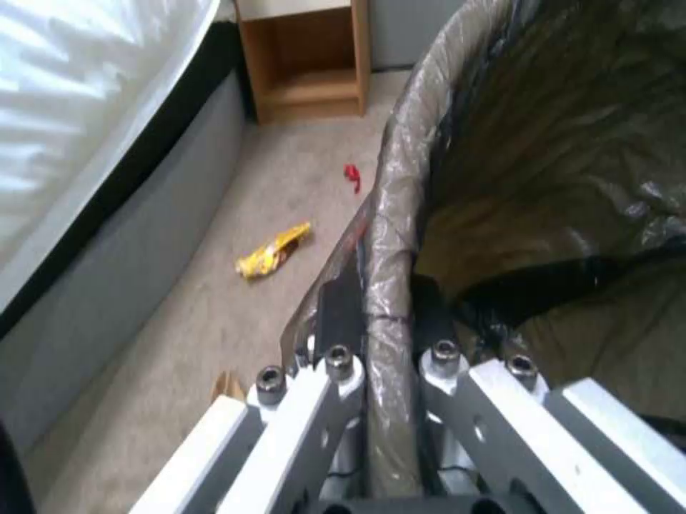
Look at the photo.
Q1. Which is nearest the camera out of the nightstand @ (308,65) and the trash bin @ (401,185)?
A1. trash bin

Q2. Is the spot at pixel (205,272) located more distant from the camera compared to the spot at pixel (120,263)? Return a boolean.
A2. True

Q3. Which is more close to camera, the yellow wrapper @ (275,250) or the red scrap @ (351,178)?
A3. yellow wrapper

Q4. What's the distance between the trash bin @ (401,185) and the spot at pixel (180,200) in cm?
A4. 81

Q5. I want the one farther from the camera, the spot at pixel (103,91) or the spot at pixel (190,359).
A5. spot at pixel (190,359)

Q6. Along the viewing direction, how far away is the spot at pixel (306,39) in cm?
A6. 139

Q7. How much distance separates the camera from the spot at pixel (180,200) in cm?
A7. 82

